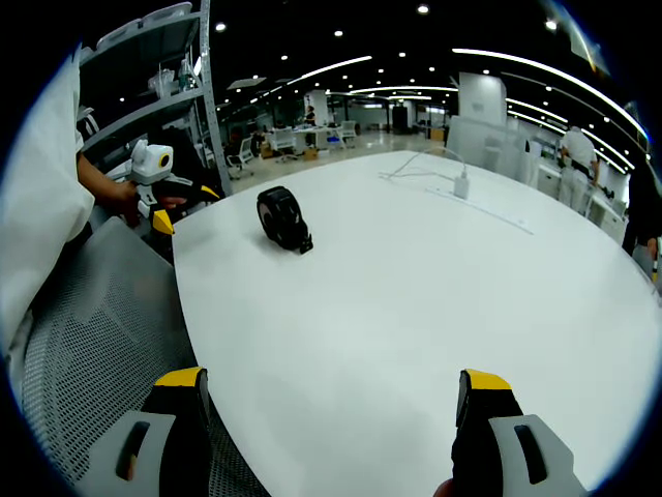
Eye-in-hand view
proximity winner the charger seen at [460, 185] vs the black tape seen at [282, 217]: the black tape
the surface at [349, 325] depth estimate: 20.5 cm
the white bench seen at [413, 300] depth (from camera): 22.1 cm
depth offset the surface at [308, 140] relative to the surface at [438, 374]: 380.4 cm
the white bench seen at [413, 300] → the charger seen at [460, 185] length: 37.7 cm
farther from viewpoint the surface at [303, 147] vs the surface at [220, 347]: the surface at [303, 147]
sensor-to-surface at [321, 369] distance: 17.2 cm
